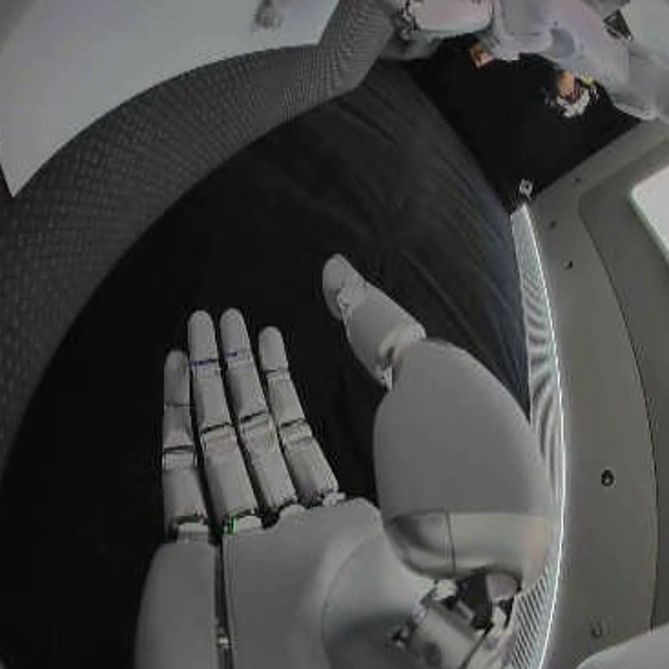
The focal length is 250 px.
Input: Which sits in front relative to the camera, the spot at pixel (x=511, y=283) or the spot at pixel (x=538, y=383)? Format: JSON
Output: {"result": "spot at pixel (x=538, y=383)"}
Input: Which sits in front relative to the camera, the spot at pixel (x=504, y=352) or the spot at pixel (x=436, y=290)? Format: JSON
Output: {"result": "spot at pixel (x=436, y=290)"}
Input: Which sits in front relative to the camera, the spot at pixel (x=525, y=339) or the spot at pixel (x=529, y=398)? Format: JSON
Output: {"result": "spot at pixel (x=529, y=398)"}
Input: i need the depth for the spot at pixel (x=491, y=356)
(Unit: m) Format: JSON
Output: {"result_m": 1.25}
